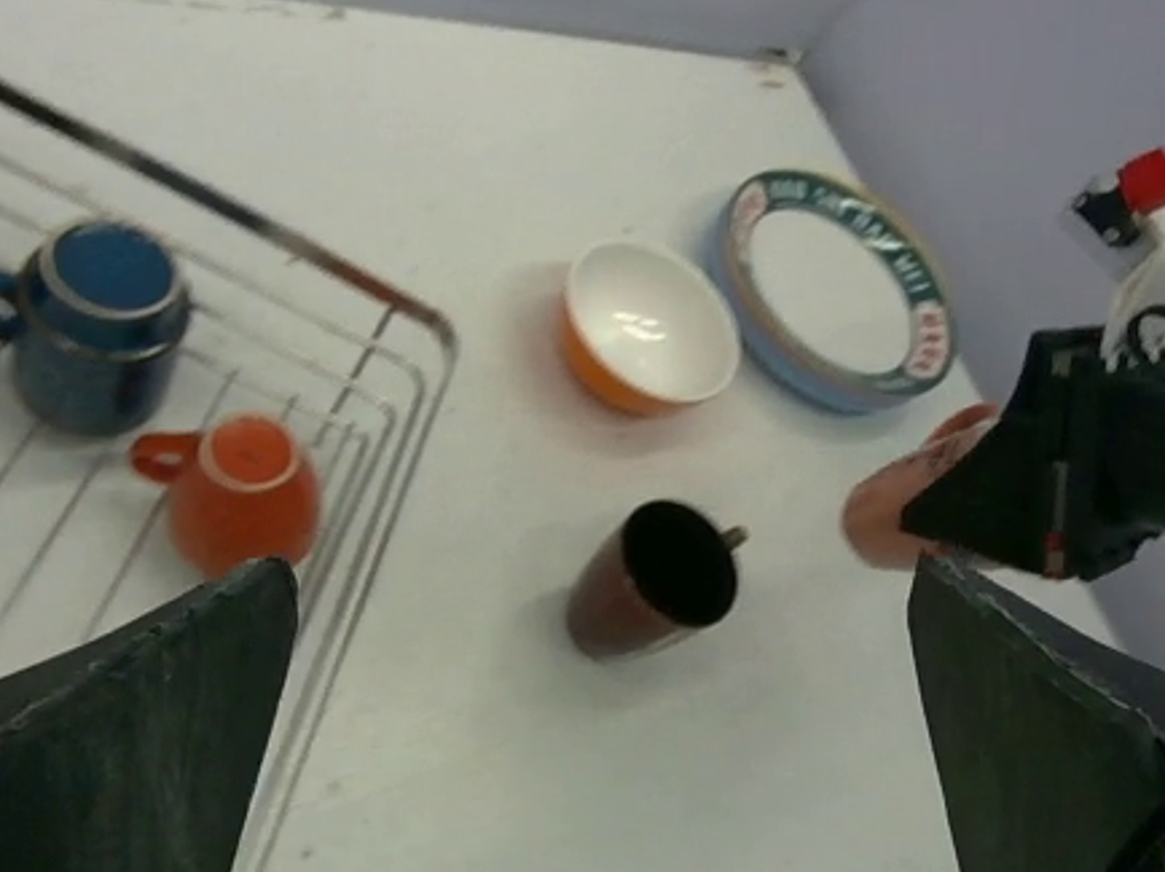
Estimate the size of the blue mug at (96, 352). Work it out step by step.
True size ≈ 8.6 cm
Edge pixels: (46, 242), (131, 427)
Size in pixels = sqrt((131 - 46)^2 + (427 - 242)^2) = 204 px
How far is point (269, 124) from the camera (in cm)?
61.5
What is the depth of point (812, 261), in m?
0.78
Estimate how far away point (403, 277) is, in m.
0.61
